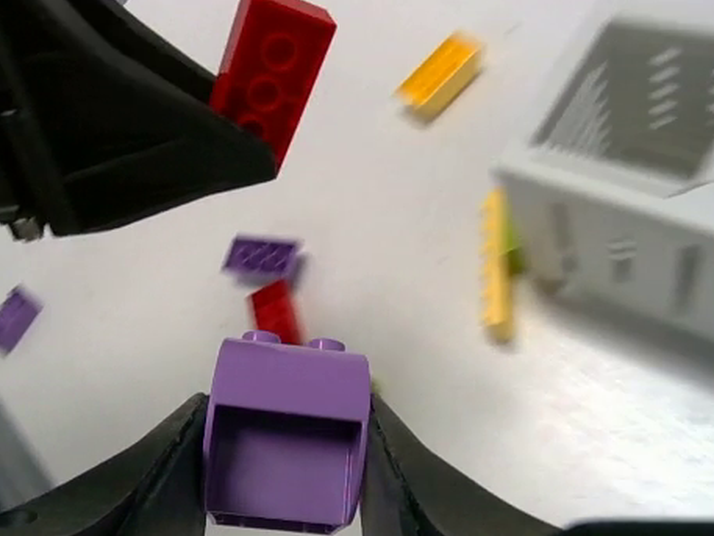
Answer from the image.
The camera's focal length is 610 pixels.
Which side of the frame, right or left, is free of the purple block at 16,314?
Answer:
right
With y measured upward from the image's bottom edge, which of the long yellow lego at 449,67 or the purple block at 16,314 comes first when sorting by y ascending?
Answer:
the purple block
If a robot that mixes up left and right were told to grab the one on the left in this view, which of the long yellow lego at 449,67 or the purple block at 16,314 would it grab?
Answer:
the long yellow lego
